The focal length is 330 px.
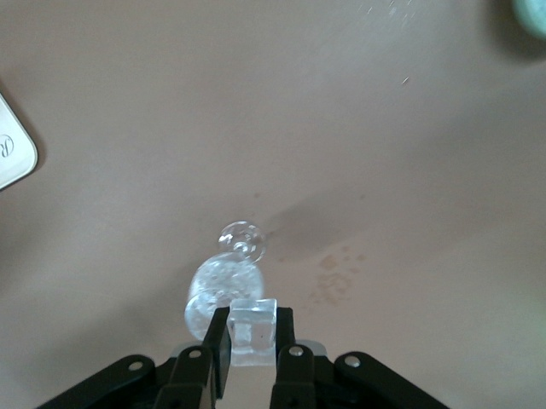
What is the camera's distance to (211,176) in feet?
1.557

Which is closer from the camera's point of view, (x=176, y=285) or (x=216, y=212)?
(x=216, y=212)

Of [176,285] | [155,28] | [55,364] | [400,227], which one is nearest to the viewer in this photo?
[155,28]

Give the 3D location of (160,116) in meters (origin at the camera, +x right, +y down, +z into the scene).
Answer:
(-0.158, -0.124, 0.456)

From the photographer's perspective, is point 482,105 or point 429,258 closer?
point 482,105

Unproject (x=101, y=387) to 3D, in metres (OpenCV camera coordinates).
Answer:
(-0.052, 0.054, 0.097)

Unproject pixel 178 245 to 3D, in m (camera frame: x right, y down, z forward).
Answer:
(-0.147, 0.061, 0.503)

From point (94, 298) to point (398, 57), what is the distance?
579 millimetres

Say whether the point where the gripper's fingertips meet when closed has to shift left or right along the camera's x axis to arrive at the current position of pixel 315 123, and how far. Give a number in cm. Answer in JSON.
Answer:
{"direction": "right", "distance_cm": 6.6}

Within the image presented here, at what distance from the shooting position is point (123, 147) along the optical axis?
0.468 metres

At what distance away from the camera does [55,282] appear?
1.719ft

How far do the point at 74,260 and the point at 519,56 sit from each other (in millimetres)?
695

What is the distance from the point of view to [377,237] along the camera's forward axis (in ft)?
1.610

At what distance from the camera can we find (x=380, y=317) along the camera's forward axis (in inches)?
20.64

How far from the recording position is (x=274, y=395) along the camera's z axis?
87 mm

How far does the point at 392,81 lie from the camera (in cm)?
43.7

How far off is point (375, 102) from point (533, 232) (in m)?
0.307

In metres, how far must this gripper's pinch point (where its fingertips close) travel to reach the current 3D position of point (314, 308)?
0.380

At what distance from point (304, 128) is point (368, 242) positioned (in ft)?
0.637

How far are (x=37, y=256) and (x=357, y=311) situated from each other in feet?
1.682

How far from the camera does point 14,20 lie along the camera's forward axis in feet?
1.409

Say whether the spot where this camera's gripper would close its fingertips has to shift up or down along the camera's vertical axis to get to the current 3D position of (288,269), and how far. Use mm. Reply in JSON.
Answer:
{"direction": "down", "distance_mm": 38}

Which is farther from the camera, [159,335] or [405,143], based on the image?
[159,335]

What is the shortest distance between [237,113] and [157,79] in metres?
0.117

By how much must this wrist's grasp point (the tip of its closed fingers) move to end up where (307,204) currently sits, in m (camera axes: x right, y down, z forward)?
(0.058, -0.062, 0.317)

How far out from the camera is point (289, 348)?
118mm

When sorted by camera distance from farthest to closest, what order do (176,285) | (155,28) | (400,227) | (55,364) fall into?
(55,364) > (176,285) > (400,227) > (155,28)
